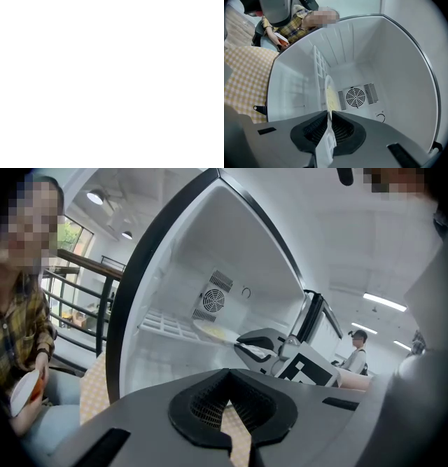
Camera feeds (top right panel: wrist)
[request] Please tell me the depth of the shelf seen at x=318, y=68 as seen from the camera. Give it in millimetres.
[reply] About 151 millimetres.
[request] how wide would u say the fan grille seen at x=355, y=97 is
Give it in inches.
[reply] Just about 3.3 inches.
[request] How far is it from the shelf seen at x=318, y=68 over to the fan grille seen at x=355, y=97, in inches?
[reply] Estimated: 7.8 inches.
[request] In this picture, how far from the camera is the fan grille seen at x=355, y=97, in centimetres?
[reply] 24.3 centimetres.
